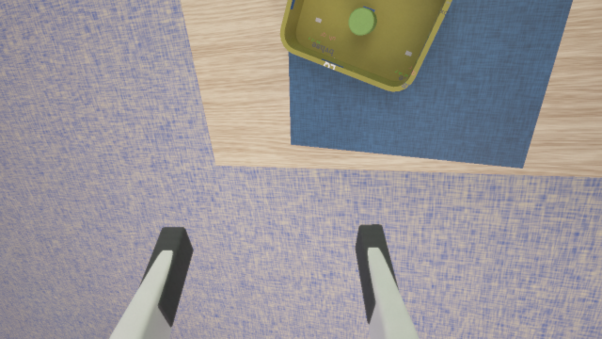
Between point <273, 201> and the tray at <372, 51>, the object deeper in the scene is point <273, 201>.
Between the cylinder at <362, 21> and point <244, 100>, the object deeper in the scene is point <244, 100>.
Between point <494, 314> and point <275, 265>, the object deeper in the scene is point <275, 265>.
Between point <550, 242> and point <278, 287>, the object deeper in the scene is point <278, 287>.
